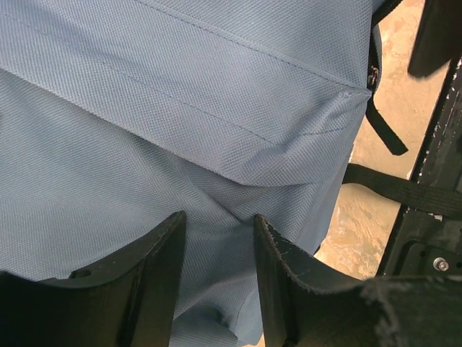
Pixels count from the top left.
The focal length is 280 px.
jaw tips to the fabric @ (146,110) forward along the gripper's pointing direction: 2.9 cm
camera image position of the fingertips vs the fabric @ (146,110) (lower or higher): lower
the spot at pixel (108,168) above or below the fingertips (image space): above
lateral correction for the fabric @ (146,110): left by 3.3 cm
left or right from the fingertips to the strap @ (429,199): right
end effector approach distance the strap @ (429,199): 9.1 cm
